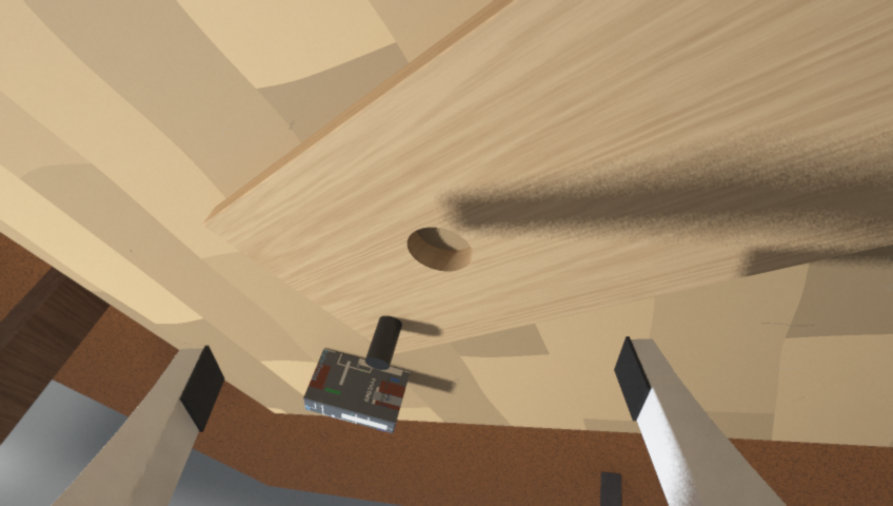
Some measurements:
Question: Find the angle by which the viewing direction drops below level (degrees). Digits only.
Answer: 38

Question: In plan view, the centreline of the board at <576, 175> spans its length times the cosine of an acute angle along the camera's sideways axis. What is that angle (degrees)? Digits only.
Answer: 40

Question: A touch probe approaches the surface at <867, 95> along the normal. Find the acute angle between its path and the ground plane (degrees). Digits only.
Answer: 90

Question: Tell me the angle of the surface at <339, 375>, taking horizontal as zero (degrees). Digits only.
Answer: 90

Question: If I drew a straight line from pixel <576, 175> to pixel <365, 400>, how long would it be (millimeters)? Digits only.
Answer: 186

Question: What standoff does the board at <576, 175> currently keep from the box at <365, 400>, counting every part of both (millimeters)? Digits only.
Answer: 35

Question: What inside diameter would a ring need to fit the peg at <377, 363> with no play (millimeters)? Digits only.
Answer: 11

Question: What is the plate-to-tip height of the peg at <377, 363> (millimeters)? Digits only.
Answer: 21

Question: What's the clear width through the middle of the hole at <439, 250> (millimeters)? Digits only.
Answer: 24

